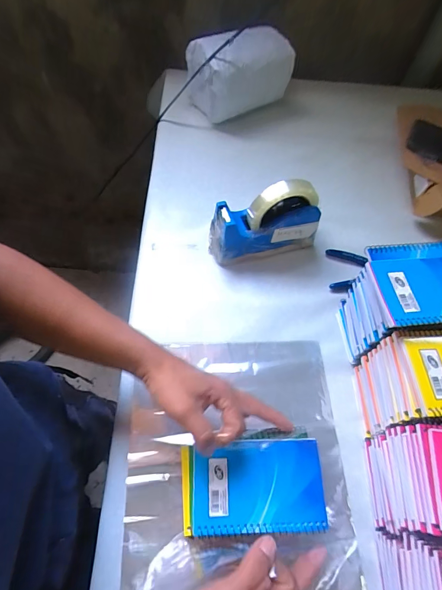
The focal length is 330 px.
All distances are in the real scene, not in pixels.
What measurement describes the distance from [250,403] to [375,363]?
0.168 meters

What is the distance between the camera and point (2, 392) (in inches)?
9.93

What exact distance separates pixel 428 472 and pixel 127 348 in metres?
0.301

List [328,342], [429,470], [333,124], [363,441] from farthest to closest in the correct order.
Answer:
[333,124] → [328,342] → [363,441] → [429,470]

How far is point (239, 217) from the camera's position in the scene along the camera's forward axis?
0.513 metres

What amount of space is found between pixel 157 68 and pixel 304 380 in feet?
2.840

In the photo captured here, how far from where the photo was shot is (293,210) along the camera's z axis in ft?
1.572

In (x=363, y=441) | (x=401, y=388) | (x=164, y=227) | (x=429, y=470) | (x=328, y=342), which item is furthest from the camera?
(x=164, y=227)

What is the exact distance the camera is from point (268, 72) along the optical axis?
61.4cm

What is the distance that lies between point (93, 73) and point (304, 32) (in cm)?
55.0

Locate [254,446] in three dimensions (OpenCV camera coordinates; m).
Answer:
(0.035, 0.159, 0.348)

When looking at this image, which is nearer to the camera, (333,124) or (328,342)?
(328,342)

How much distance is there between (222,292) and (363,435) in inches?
10.69

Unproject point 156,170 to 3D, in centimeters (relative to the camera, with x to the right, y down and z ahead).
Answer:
(-11.8, -22.9, 61.7)

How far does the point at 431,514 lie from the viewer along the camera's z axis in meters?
0.290

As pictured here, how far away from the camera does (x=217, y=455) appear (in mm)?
343

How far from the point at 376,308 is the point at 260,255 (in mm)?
194

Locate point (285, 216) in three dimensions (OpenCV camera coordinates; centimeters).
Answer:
(9.3, -11.2, 47.8)

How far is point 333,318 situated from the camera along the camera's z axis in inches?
19.43

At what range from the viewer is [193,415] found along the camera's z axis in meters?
0.294

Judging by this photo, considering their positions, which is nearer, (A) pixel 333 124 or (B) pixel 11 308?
(B) pixel 11 308

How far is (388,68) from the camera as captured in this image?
875mm
